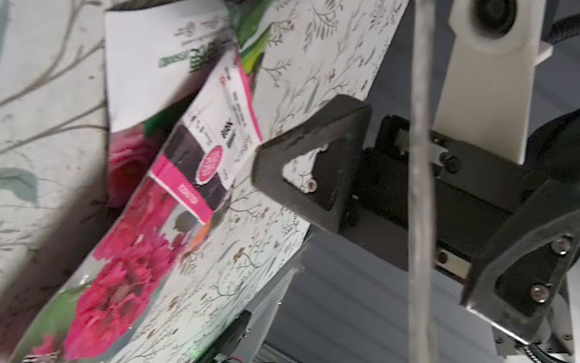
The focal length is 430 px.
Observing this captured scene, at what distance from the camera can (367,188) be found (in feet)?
0.758

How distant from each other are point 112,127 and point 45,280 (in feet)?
0.234

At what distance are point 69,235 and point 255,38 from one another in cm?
13.2

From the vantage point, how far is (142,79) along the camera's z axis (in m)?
0.202

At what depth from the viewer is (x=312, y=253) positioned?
2.608 ft

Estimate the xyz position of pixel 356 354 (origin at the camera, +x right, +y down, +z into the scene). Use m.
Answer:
(0.128, 0.319, 0.820)

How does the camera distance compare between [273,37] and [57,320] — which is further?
[273,37]

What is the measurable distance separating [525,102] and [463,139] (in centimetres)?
3.4

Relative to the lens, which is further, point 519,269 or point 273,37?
point 273,37

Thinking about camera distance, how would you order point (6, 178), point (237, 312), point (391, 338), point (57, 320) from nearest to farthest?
point (6, 178), point (57, 320), point (237, 312), point (391, 338)

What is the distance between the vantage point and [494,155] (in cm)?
18.4

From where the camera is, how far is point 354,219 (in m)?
0.234

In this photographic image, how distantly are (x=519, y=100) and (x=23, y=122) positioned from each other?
0.179m

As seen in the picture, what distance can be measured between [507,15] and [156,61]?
5.57 inches

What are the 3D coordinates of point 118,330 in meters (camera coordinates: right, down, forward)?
(-0.093, 0.081, 0.273)

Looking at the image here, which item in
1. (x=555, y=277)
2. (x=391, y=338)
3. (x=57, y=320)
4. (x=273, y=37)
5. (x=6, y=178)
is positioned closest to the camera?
(x=555, y=277)

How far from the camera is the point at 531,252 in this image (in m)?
0.152

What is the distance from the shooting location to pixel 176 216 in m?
0.270

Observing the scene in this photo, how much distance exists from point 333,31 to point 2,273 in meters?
0.269

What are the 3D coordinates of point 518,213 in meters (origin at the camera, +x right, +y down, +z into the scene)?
(0.089, 0.010, 0.153)

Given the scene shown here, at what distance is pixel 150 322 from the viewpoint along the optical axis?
0.344m

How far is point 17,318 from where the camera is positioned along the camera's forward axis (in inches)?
8.41

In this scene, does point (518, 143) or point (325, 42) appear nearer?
point (518, 143)
